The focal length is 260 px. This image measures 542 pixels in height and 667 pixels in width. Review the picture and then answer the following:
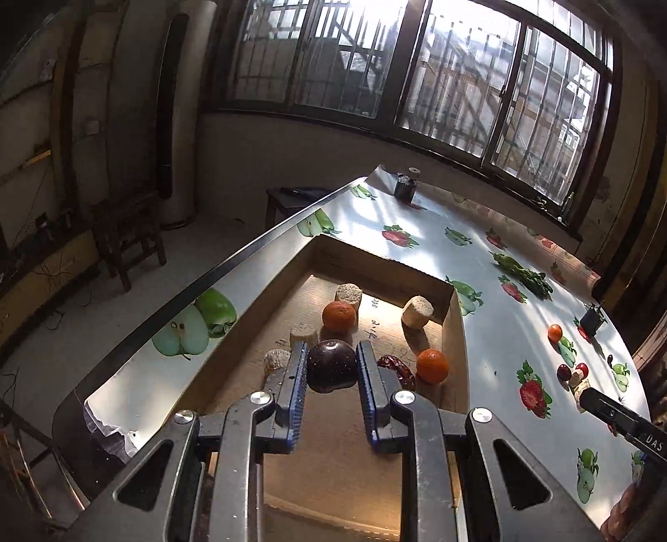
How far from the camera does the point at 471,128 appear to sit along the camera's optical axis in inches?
43.64

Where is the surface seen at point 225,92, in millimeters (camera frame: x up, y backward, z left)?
(1476, -1472, 838)

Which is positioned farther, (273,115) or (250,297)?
(273,115)

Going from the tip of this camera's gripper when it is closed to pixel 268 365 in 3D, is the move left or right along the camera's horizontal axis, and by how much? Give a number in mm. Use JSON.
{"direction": "left", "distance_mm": 51}

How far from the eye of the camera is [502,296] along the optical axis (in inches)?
15.98

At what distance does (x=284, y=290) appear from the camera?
0.284m

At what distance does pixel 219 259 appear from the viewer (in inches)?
59.01

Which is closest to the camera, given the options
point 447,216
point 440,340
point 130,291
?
point 440,340

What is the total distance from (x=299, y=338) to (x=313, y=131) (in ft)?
4.676

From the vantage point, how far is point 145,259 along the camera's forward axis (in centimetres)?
133.1

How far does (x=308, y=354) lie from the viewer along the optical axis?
4.57 inches

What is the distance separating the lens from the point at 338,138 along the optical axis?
128.5 centimetres

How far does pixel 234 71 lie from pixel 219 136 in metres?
0.605

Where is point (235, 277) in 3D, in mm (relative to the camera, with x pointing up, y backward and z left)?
(4, -268, 106)

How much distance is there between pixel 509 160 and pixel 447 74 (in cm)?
60.8

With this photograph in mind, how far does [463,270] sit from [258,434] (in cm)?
46.9

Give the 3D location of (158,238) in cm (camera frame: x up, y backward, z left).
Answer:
(25.8, -127.0, 104.8)

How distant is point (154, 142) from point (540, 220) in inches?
96.93

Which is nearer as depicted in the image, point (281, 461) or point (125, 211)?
point (281, 461)

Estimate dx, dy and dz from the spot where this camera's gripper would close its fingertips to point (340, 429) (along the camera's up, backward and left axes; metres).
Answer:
(-0.086, -0.053, -0.007)

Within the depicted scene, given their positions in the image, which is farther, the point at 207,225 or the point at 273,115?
the point at 207,225

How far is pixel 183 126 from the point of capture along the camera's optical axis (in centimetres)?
128.0

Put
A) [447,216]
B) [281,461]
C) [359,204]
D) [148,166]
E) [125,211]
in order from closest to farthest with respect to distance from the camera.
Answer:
[281,461] → [359,204] → [447,216] → [125,211] → [148,166]

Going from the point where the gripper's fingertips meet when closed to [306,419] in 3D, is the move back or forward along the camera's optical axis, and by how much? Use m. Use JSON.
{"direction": "forward", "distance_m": 0.055}

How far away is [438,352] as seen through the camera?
0.763 ft

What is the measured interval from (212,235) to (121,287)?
764 mm

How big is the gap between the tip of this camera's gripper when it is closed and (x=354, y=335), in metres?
0.139
